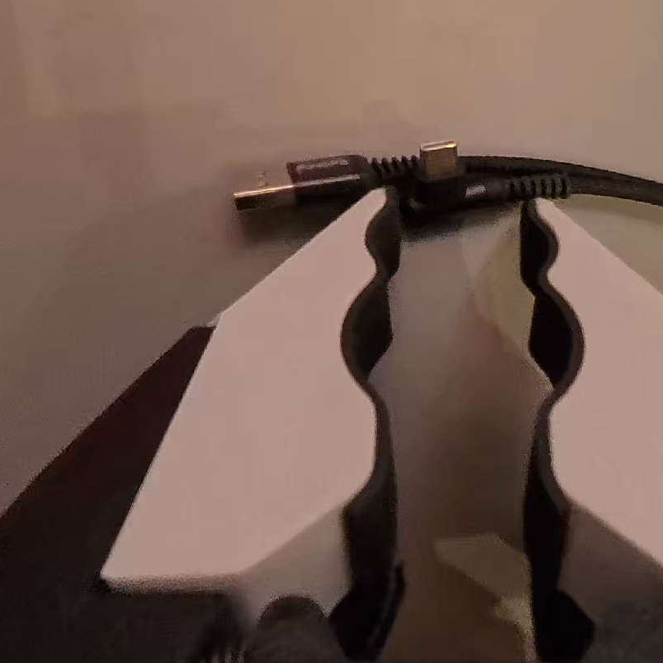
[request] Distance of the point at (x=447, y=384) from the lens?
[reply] About 149 mm
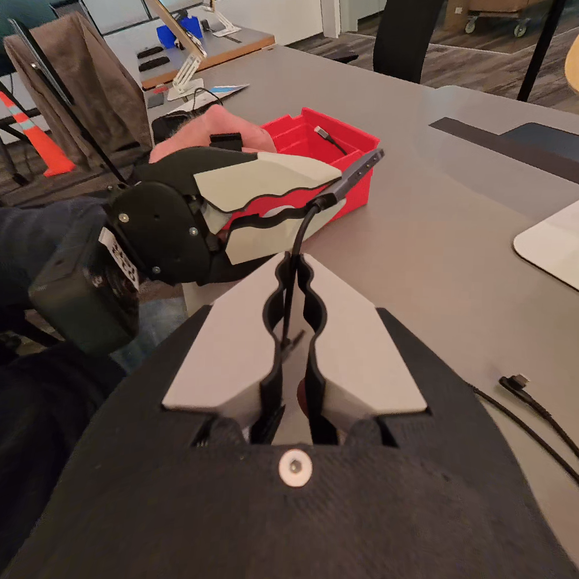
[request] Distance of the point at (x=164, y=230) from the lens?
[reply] About 179 mm
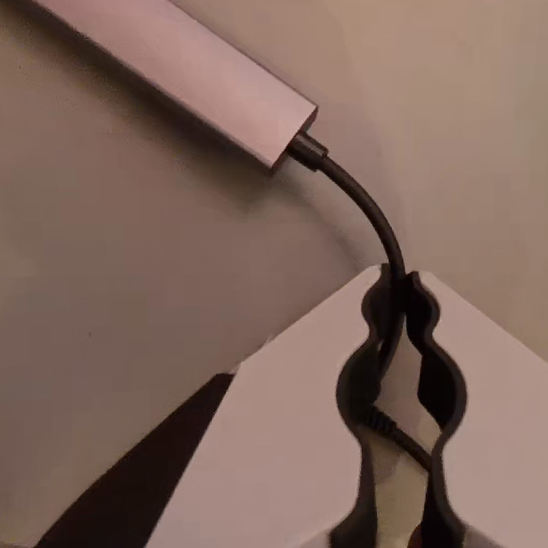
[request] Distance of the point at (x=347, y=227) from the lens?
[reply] About 159 mm
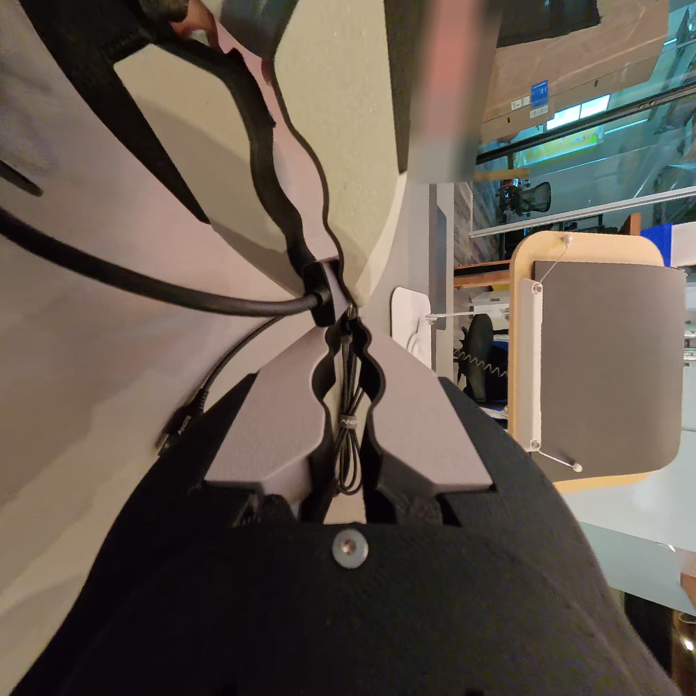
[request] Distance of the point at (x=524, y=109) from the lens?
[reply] About 2970 mm
